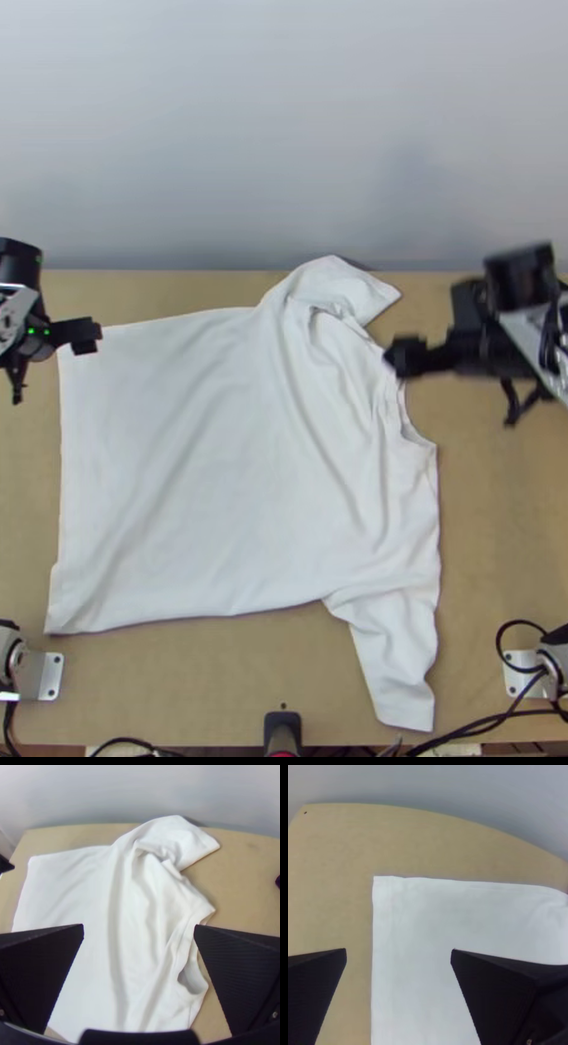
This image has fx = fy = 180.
[request] How far are the spot at (454, 964) and the hem at (385, 890) from each other?
(A) 58 millimetres (B) 163 millimetres (C) 97 millimetres
[reply] (B)
[request] What depth would a depth sensor at the camera report for the spot at (454, 964)?
(A) 44 millimetres (B) 68 millimetres (C) 29 millimetres (D) 104 millimetres
[reply] (D)
[request] Is the hem at (385, 890) nearer than 600 millimetres to the camera or not?
(A) No (B) Yes
[reply] (B)
[request] Using depth, how far is the spot at (422, 943) from the spot at (478, 824)?
(A) 232 millimetres (B) 144 millimetres
[reply] (A)
